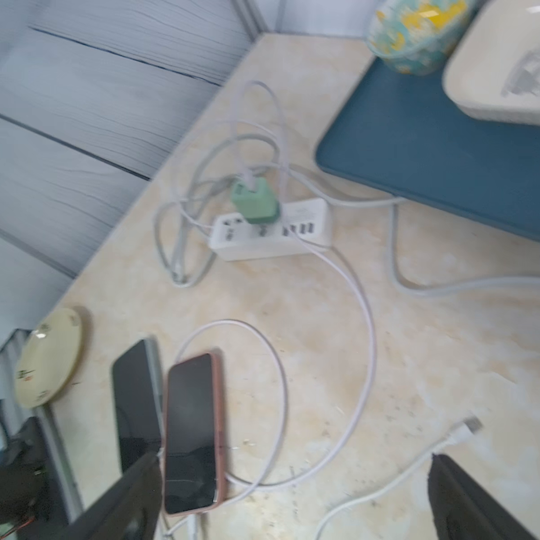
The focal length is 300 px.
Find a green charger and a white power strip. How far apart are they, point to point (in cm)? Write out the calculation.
Green charger: pixel (256, 205), depth ≈ 33.1 cm
White power strip: pixel (272, 229), depth ≈ 35.3 cm
Offset in the image plane ≈ 2.6 cm
Depth offset = 35.3 − 33.1 = 2.2 cm
Total distance = √(offset in the image plane² + depth offset²) = √(2.6² + 2.2²) = 3.4 cm
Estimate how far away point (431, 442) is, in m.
0.240
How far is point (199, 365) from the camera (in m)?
0.358
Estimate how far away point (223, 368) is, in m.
0.352
